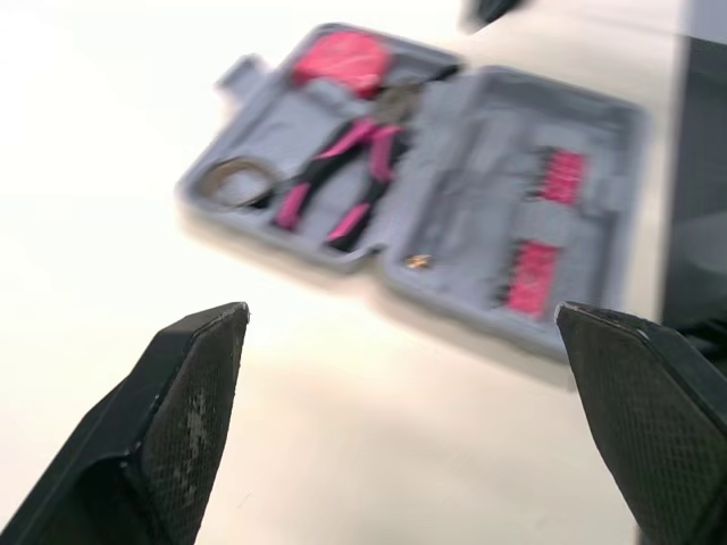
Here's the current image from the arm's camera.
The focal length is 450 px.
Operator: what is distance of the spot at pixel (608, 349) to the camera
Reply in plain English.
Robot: Seen from the camera, the spot at pixel (608, 349) lies at a depth of 8.2 cm.
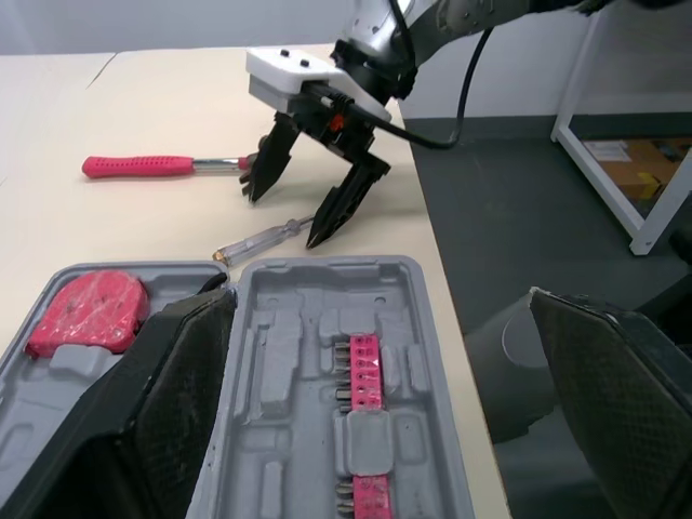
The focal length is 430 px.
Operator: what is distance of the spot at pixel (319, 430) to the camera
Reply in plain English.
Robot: Seen from the camera, the spot at pixel (319, 430) lies at a depth of 21.8 cm.
